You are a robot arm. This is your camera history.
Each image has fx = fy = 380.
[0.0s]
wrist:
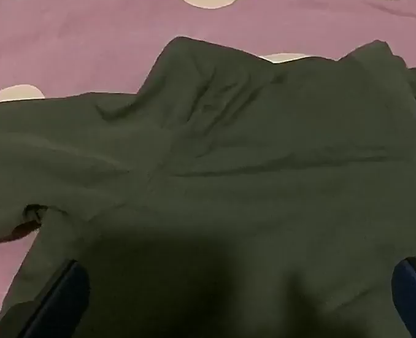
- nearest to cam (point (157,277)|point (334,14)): Point (157,277)
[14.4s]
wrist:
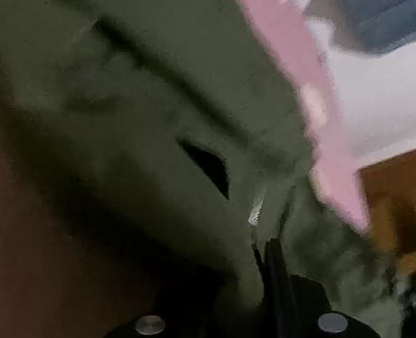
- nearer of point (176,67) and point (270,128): Point (176,67)
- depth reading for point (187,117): 28.9 centimetres
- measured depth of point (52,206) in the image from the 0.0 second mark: 22.0 centimetres
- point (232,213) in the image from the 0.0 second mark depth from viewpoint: 22.8 centimetres
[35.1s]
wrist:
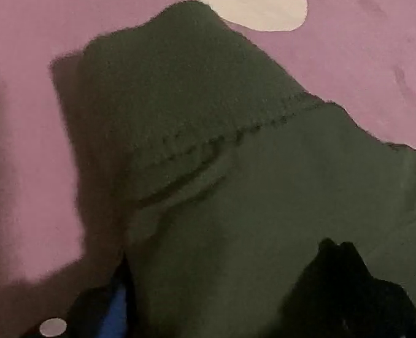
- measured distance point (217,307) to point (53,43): 10.9 centimetres
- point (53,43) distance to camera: 12.9 centimetres
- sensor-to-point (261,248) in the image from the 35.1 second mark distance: 10.5 centimetres
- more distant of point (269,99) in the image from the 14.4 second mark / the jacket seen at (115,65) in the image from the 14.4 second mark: Point (269,99) in the image from the 14.4 second mark
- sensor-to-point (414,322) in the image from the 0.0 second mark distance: 8.6 centimetres
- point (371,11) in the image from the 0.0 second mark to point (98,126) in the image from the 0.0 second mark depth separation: 14.4 centimetres
